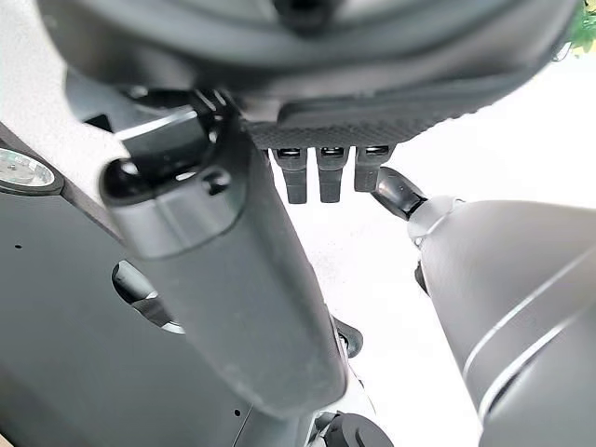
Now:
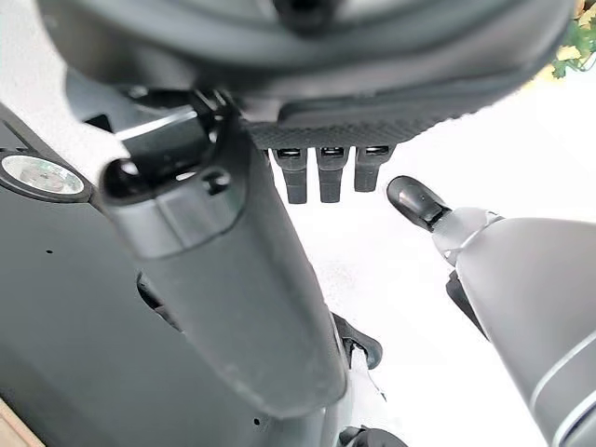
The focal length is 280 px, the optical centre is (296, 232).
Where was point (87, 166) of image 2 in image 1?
[58, 157]
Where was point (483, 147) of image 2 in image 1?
[460, 137]
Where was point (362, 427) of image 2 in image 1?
[338, 413]
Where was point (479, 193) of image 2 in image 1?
[455, 183]
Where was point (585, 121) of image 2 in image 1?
[558, 111]
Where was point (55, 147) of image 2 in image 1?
[23, 137]
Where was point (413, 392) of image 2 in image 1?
[392, 378]
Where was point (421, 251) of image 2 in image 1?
[400, 241]
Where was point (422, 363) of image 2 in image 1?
[401, 350]
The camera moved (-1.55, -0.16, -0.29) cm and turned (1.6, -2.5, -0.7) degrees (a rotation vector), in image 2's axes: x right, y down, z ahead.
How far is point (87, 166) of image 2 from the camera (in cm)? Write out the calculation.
In image 1: (58, 157)
Lens distortion: small
With the camera's turn undone = (58, 157) rotated by (-1.6, 2.5, 0.7) degrees = (81, 165)
Disparity in x = 81 - 87 = -6 px, too small to triangulate
Estimated depth ~ 68.8 cm
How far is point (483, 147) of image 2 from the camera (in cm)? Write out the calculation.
In image 1: (460, 137)
Lens distortion: small
With the camera's turn undone = (460, 137) rotated by (-1.6, 2.5, 0.7) degrees = (476, 145)
Disparity in x = 476 - 483 = -7 px, too small to triangulate
Estimated depth ~ 50.9 cm
